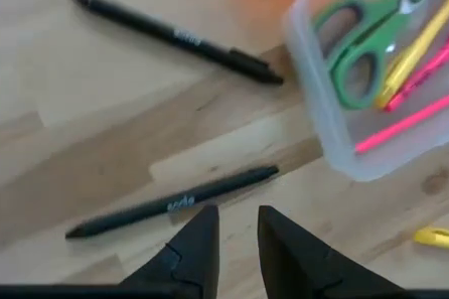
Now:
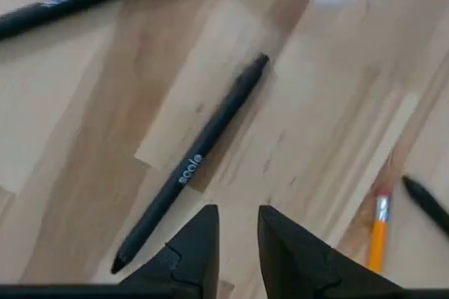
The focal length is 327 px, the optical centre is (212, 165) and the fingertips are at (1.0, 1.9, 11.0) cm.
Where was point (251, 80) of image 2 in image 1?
[260, 176]
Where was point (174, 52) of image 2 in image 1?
[226, 122]
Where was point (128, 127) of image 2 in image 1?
[161, 144]
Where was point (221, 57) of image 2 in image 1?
[250, 149]
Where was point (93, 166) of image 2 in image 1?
[115, 151]
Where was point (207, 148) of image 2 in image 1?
[203, 197]
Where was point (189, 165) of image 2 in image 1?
[181, 200]
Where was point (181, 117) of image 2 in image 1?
[200, 164]
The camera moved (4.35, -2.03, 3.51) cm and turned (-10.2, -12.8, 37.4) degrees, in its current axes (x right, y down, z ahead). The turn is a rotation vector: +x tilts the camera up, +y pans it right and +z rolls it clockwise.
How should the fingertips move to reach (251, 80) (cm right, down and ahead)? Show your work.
Match in image 1: (260, 176)
Lens distortion: small
Corrected for the turn = (260, 176) rotated by (10.2, 12.8, -37.4) degrees = (312, 62)
Disparity in x = 312 − 251 = 61 px
Pixels from centre = 312 − 212 = 100 px
Depth = (focal length × move right − pixels from centre × move ahead) / disparity = (327 × 4.35 − 100 × 3.51) / 61 = (1422.45 − 351) / 61 = 1071.45 / 61 = 17.6 cm
Right of the camera = (x − centre x) × depth / focal length = (251 − 212) × 17.6 / 327 = 2.1 cm
Down from the camera = (y − centre y) × depth / focal length = (80 − 165) × 17.6 / 327 = -4.6 cm
Offset = (right, down, depth) − fingertips = (2.1, -4.6, 17.6) − (1.0, 1.9, 11.0) = (1.1, -6.5, 6.6) cm
Would closing now pinch that exact spot? no
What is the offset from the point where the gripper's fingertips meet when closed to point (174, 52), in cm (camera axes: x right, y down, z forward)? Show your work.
Match in image 1: (226, 122)
Lens distortion: small
Corrected for the turn = (226, 122) rotated by (10.2, 12.8, -37.4) degrees = (247, 39)
Disparity in x = 247 − 174 = 73 px
Pixels from centre = 247 − 212 = 35 px
Depth = (focal length × move right − pixels from centre × move ahead) / disparity = (327 × 4.35 − 35 × 3.51) / 73 = (1422.45 − 122.85) / 73 = 1299.6 / 73 = 17.8 cm
Right of the camera = (x − centre x) × depth / focal length = (174 − 212) × 17.8 / 327 = -2.1 cm
Down from the camera = (y − centre y) × depth / focal length = (52 − 165) × 17.8 / 327 = -6.2 cm
Offset = (right, down, depth) − fingertips = (-2.1, -6.2, 17.8) − (1.0, 1.9, 11.0) = (-3.1, -8.1, 6.8) cm
Would closing now pinch that exact spot? no
